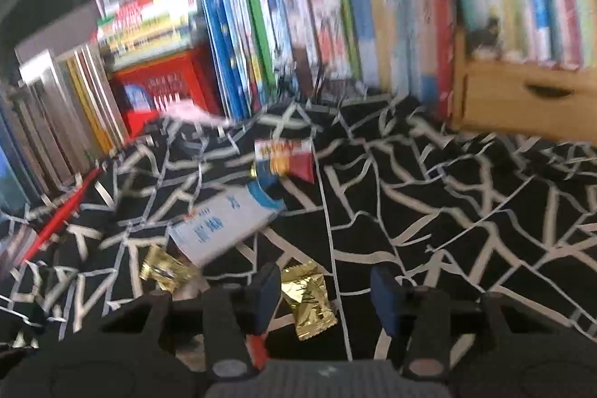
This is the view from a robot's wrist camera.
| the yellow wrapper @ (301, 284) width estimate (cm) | 3.3 |
